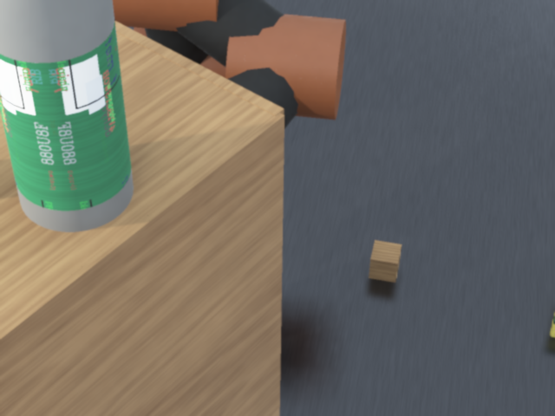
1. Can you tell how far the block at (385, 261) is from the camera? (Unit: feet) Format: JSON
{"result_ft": 4.0}
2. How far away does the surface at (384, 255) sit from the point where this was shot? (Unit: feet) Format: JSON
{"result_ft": 4.0}
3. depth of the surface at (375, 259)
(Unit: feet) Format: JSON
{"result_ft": 4.0}
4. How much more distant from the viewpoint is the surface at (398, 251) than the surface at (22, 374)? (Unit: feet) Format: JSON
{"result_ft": 2.3}
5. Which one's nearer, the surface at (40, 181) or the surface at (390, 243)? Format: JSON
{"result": "surface at (40, 181)"}
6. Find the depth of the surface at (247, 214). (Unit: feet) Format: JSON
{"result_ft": 2.1}
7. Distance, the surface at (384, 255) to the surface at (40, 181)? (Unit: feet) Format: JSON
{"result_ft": 2.4}
